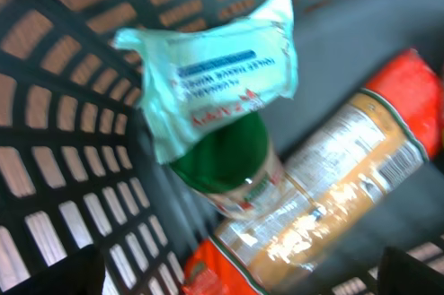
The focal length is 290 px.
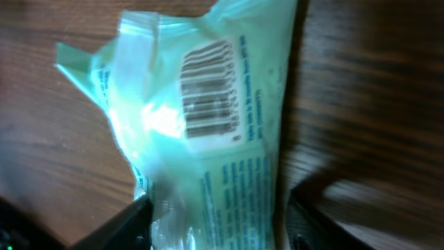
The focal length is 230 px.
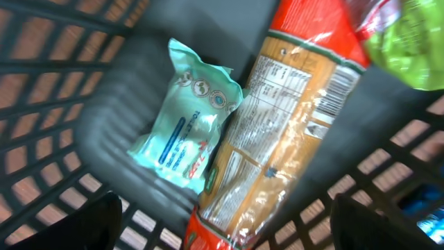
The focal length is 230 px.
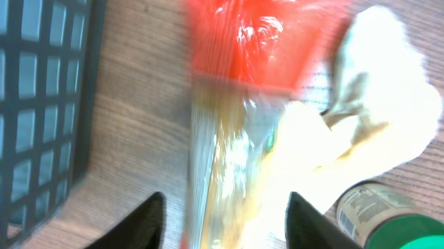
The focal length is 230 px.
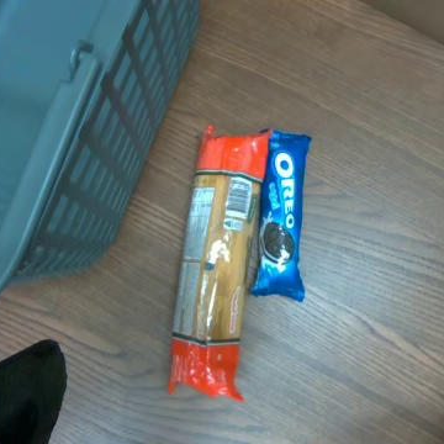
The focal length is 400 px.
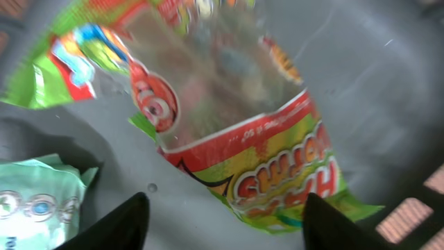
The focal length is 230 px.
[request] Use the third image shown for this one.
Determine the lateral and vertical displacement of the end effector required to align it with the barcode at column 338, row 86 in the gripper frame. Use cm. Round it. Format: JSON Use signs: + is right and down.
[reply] {"right_cm": 9, "down_cm": -2}
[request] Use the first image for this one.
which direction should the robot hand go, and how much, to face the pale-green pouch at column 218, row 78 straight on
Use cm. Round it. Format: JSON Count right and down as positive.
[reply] {"right_cm": -1, "down_cm": -4}
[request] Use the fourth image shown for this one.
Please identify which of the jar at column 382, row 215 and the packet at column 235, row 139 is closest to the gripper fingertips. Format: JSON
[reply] {"result": "packet"}
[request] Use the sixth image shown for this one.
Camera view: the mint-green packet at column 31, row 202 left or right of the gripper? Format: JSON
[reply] {"result": "left"}
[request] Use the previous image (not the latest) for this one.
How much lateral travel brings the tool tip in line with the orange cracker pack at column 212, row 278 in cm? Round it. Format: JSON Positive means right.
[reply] {"right_cm": -6}
